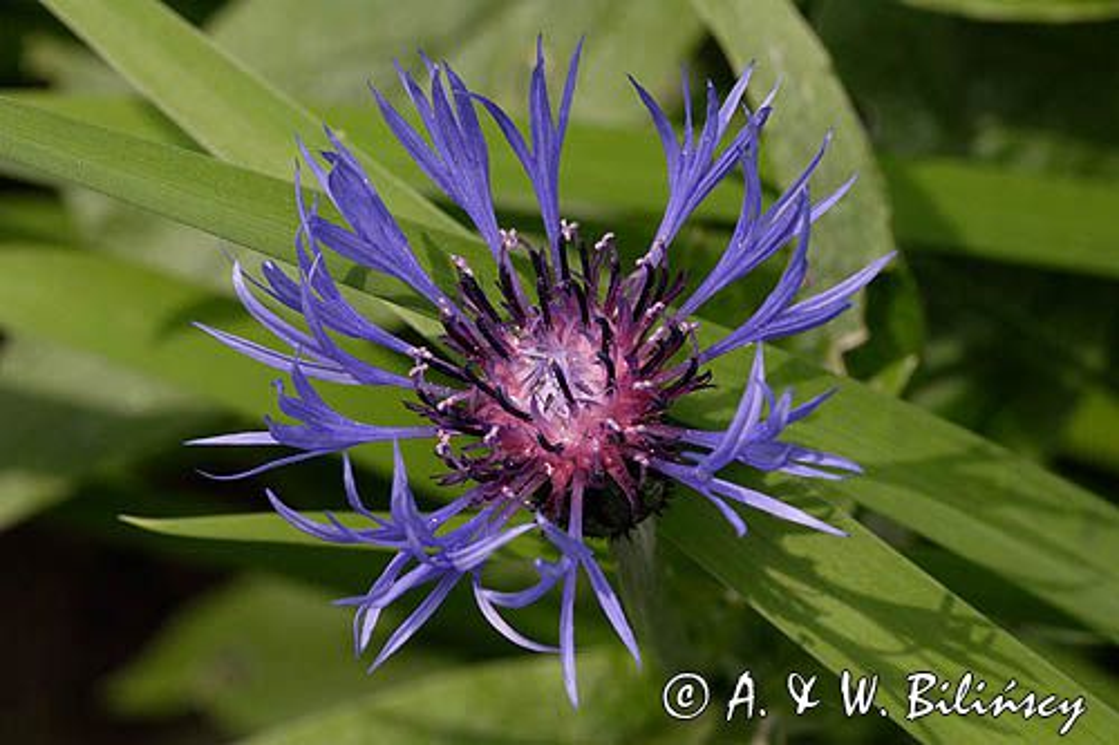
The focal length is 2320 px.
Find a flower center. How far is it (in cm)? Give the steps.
Pixel: (567, 385)
Endpoints: (536, 506), (607, 236)
Apparent size = √((607 - 536)² + (506 - 236)²) = 279 px
Actual size ≈ 2.4 cm
Depth = focal length × actual size / apparent size = 2320 × 2.4 / 279 = 20.0 cm
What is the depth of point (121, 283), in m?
0.273
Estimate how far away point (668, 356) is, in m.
0.200
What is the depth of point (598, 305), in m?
0.203
